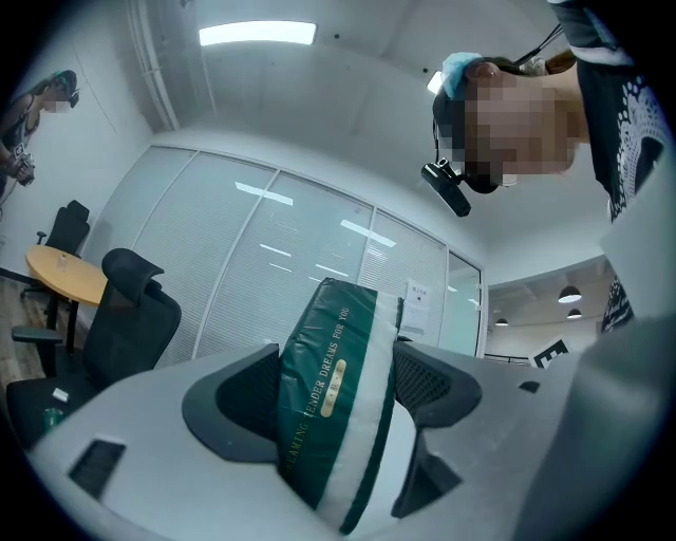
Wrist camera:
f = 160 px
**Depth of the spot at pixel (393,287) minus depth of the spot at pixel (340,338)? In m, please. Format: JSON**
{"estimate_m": 1.35}

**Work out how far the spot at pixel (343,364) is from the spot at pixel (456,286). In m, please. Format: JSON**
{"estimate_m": 2.24}

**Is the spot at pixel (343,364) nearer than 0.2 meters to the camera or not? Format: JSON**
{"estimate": true}

